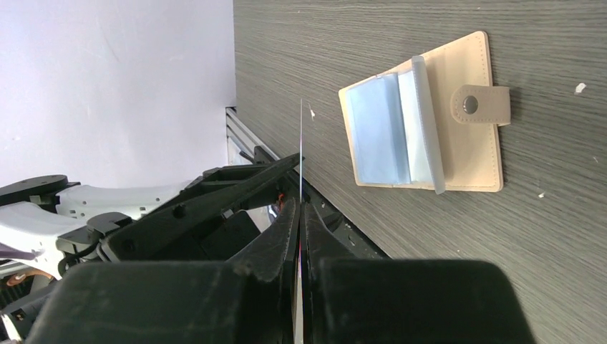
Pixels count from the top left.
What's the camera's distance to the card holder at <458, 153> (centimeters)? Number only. 22
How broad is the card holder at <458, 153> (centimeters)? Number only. 9
